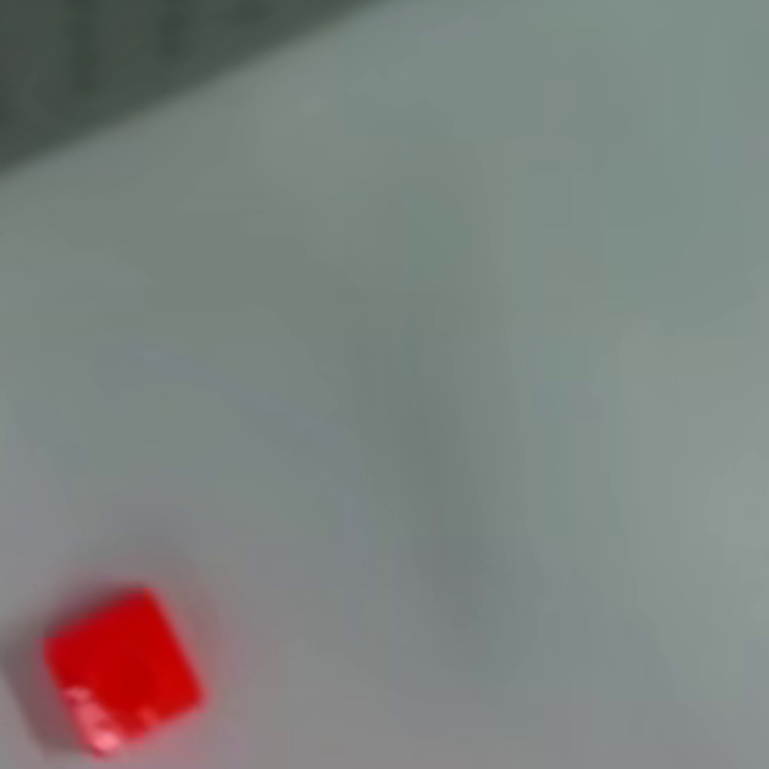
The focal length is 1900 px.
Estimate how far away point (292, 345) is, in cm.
24.5
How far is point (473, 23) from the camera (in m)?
0.25
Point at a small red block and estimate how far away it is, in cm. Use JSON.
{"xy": [117, 664], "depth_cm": 22.9}
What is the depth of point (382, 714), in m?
0.24
